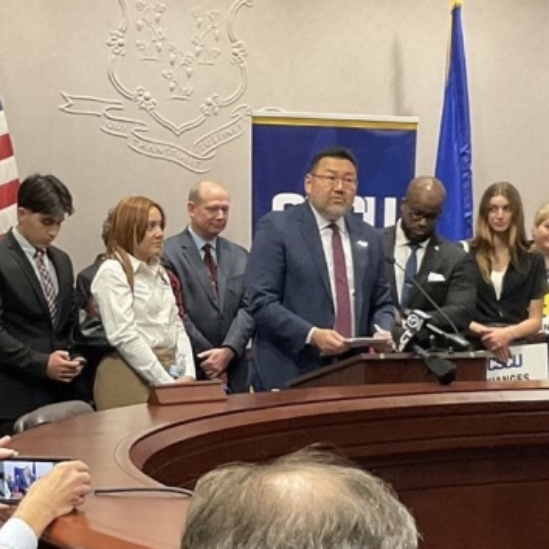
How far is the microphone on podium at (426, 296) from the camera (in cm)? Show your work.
Edge pixels: (428, 246), (428, 347)
True size ~ 32.3 cm
Size in the image = 347 - 246 = 101 px
Focal length ~ 1250 px
Distance = focal length * true size / size in the image = 1250 * 32.3 / 101 = 399.8 cm
